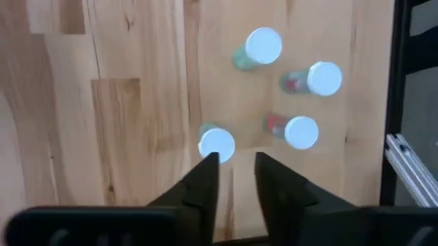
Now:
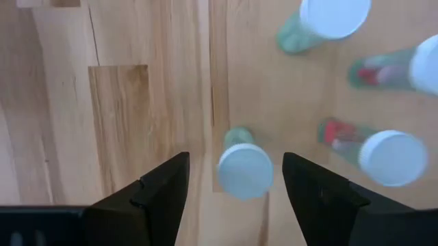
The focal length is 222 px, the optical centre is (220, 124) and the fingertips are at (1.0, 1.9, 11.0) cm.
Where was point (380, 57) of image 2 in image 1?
[296, 73]
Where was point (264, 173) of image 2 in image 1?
[228, 146]
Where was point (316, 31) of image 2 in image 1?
[255, 59]
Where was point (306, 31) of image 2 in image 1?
[250, 58]
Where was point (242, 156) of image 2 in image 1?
[214, 136]
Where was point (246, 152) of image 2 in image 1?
[216, 133]
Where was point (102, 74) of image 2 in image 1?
[102, 85]
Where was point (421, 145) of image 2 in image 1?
[314, 124]
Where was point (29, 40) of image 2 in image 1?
[40, 59]
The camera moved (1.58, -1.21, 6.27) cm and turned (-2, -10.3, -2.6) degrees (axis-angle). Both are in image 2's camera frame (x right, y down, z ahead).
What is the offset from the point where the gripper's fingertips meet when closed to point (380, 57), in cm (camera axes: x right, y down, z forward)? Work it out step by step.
In image 1: (296, 73)
Lens distortion: small, but the parallax is too slight for a reliable depth
Depth by eye ≈ 13.5 cm
Right of the camera ≈ 9.9 cm
Down from the camera ≈ -4.1 cm
From the fingertips = (right, down, depth) − fingertips = (9.9, -4.1, 13.5) − (1.0, 1.9, 11.0) = (8.9, -6.0, 2.5) cm
If I closed now, would that point be between the fingertips? no
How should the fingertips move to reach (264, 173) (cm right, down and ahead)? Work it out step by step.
In image 1: (228, 146)
Lens distortion: small
Corrected for the turn = (228, 146) rotated by (2, 10.3, 2.6) degrees = (268, 140)
Parallax in y = 140 − 173 = -33 px
Pixels from centre = 140 − 124 = 16 px
Depth = (focal length × move down − pixels from centre × move ahead) / parallax = (222 × (-1.21) − 16 × 6.27) / (-33) = (-268.62 − 100.32) / (-33) = -368.94 / (-33) = 11.2 cm
Right of the camera = (x − centre x) × depth / focal length = (264 − 220) × 11.2 / 222 = 2.2 cm
Down from the camera = (y − centre y) × depth / focal length = (173 − 124) × 11.2 / 222 = 2.5 cm
From the fingertips = (right, down, depth) − fingertips = (2.2, 2.5, 11.2) − (1.0, 1.9, 11.0) = (1.2, 0.6, 0.2) cm
If I closed now, would that point be between the fingertips? yes
